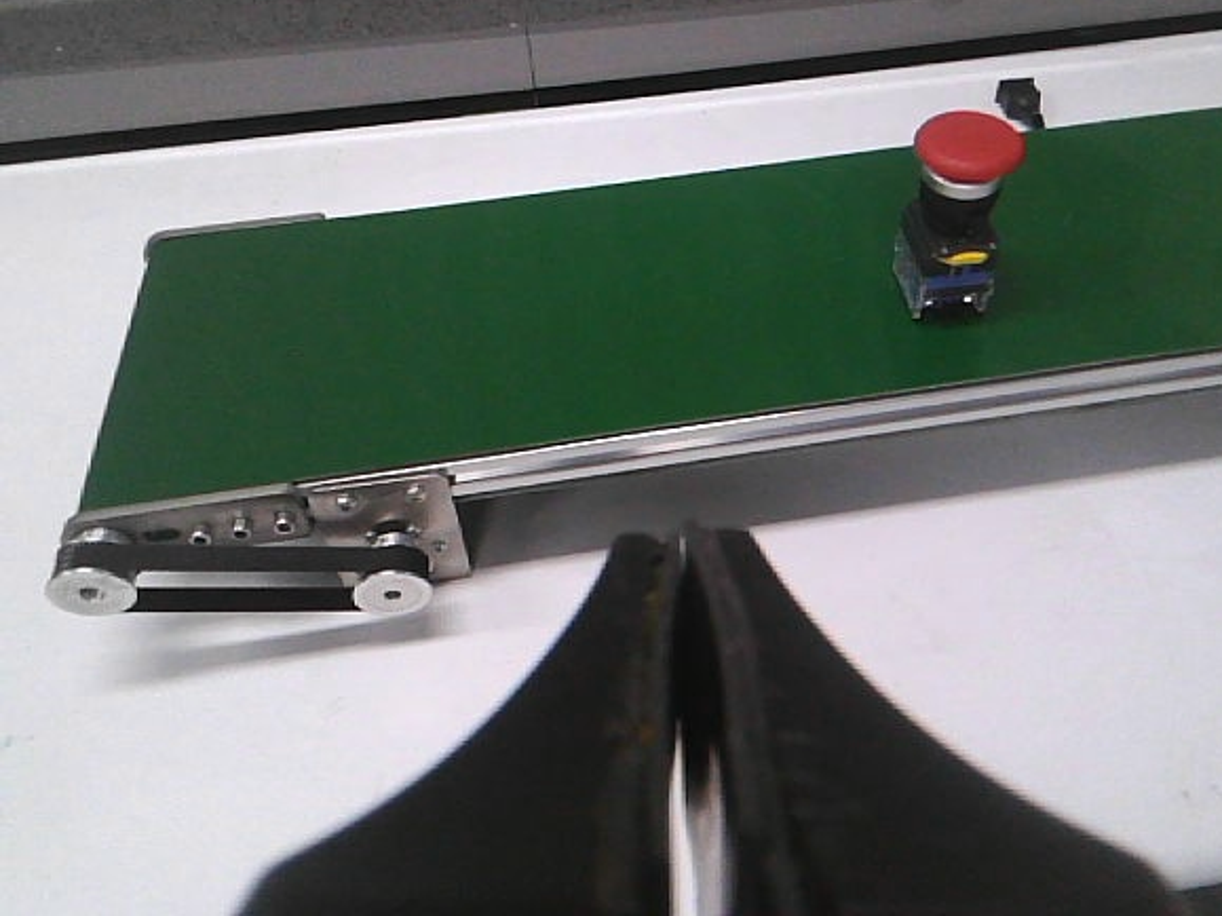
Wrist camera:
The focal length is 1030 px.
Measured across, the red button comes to 4cm.
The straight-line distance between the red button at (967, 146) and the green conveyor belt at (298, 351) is 27cm.
